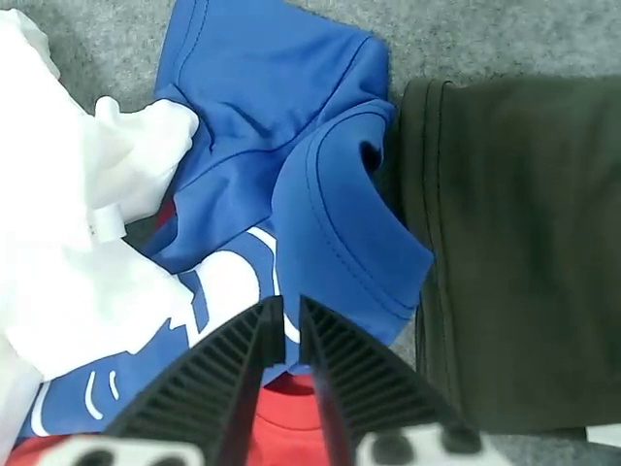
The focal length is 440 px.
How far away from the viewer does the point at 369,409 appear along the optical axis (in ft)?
0.283

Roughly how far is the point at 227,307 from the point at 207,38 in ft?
0.432

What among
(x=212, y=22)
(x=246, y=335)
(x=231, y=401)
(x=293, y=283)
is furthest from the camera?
(x=212, y=22)

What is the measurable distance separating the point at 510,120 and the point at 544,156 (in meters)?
0.023

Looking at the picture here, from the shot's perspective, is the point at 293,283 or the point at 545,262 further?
the point at 545,262

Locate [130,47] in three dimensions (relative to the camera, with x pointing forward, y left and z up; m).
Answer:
(0.230, 0.093, 0.098)

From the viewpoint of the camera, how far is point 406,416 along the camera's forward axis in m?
0.083

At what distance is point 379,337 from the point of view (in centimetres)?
16.0

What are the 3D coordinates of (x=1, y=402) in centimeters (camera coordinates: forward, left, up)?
(17.1, 12.1, -6.6)

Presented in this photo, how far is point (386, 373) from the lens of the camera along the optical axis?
9.7 centimetres

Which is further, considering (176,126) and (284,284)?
(176,126)

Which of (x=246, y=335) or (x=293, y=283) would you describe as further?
(x=293, y=283)

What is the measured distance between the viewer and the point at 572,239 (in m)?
0.197

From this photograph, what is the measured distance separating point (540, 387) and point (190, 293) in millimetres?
155

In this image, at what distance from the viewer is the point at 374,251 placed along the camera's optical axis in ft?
0.487

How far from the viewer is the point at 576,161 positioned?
0.204 metres

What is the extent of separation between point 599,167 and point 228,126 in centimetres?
17.3

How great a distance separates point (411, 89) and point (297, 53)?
0.187 ft

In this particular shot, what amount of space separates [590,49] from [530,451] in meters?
0.190

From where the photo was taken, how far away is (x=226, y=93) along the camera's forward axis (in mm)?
212

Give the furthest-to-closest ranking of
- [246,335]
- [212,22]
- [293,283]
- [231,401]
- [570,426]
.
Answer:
[212,22]
[570,426]
[293,283]
[246,335]
[231,401]

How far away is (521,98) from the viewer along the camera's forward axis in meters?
0.206

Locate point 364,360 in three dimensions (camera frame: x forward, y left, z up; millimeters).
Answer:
(101, -13, -29)
